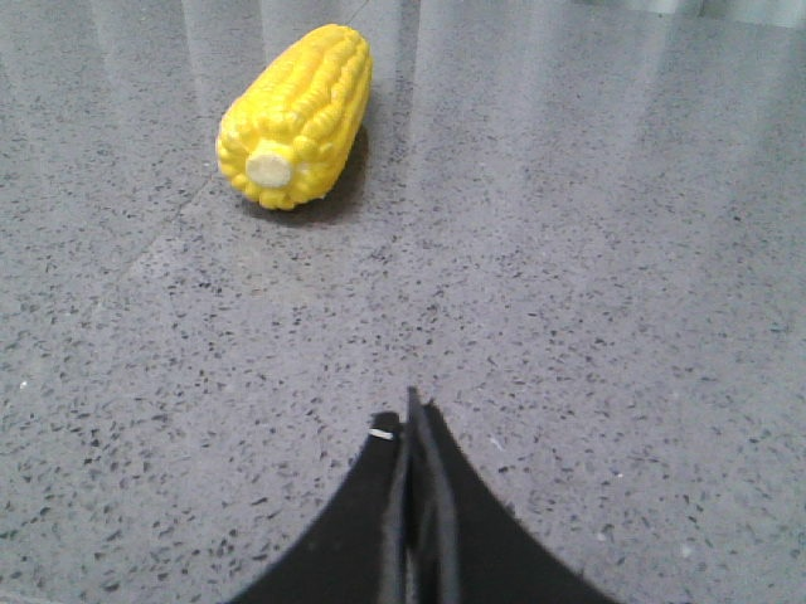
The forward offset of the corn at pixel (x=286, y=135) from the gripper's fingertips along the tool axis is 0.137 meters.
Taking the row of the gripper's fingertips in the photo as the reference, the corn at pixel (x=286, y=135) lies above it.
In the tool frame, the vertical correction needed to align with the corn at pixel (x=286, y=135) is 0.043 meters up.
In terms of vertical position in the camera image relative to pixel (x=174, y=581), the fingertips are further up.
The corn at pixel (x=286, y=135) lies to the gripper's left.
